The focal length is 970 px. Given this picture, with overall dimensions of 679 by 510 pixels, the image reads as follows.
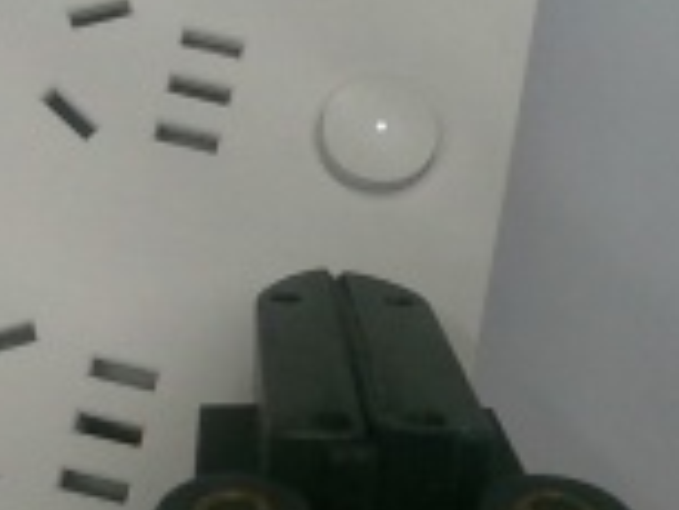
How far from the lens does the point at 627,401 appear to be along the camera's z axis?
0.496 ft

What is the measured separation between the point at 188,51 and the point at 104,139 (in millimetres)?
16

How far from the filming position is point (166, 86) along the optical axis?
0.121 m

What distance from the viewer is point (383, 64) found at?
0.127 meters

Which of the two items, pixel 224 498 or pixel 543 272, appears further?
pixel 543 272

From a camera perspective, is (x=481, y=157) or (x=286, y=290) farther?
(x=481, y=157)

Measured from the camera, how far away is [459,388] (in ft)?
0.262

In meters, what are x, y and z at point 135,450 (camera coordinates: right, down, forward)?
(-0.023, 0.022, 0.107)

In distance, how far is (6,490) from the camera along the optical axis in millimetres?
103

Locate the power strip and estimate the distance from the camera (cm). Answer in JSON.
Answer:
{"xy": [219, 184], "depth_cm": 11.8}

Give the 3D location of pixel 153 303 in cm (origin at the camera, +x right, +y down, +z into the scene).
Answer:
(-2.2, 0.6, 11.2)

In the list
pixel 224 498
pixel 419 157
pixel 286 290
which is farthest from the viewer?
pixel 419 157

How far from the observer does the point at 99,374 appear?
10.9 centimetres

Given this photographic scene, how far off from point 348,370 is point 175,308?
0.123 ft

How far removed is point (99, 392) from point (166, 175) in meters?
0.028

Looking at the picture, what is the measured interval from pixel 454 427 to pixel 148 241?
5.3 cm

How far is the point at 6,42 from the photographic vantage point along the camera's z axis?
11.9 centimetres

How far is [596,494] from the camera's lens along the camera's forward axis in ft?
0.246
